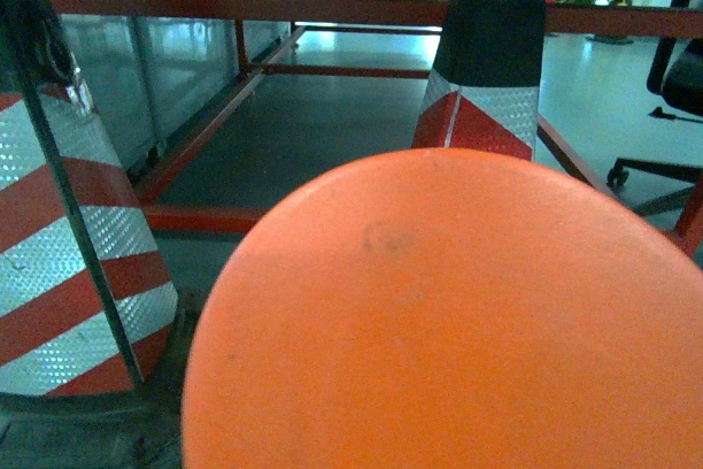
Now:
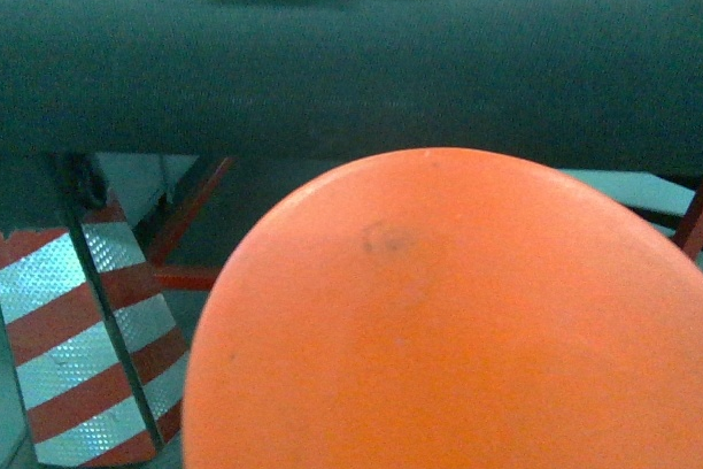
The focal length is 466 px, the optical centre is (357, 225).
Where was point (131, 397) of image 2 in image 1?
[102, 313]
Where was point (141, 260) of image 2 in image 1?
[118, 166]
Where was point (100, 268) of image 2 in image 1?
[63, 151]
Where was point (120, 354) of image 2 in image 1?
[87, 260]
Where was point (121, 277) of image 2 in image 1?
[89, 170]
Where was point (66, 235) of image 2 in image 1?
[20, 103]
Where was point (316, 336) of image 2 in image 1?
moved
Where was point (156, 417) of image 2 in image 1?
[132, 341]
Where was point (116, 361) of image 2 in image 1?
[83, 268]
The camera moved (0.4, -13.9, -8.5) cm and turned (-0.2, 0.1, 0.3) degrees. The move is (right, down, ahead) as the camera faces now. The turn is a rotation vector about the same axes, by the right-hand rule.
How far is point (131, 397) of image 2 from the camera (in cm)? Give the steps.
Same point in image 1: (102, 313)
Lens distortion: small
Corrected for the turn = (102, 313) rotated by (0.2, -0.1, -0.3) degrees = (102, 313)
Parallax in y = 313 - 397 = -84 px
Pixels from centre = 313 - 225 = 88 px
Depth = (focal length * move down - pixels from centre * move ahead) / parallax = (466 * (-13.9) - 88 * (-8.5)) / (-84) = (-6477.4 - (-748)) / (-84) = -5729.4 / (-84) = 68.2 cm
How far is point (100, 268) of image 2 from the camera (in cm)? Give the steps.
Same point in image 1: (63, 151)
Lens distortion: small
Corrected for the turn = (63, 151) rotated by (0.2, -0.1, -0.3) degrees = (61, 151)
Parallax in y = 151 - 268 = -117 px
Pixels from centre = 151 - 225 = -74 px
Depth = (focal length * move down - pixels from centre * move ahead) / parallax = (466 * (-13.9) - (-74) * (-8.5)) / (-117) = (-6477.4 - 629) / (-117) = -7106.4 / (-117) = 60.7 cm
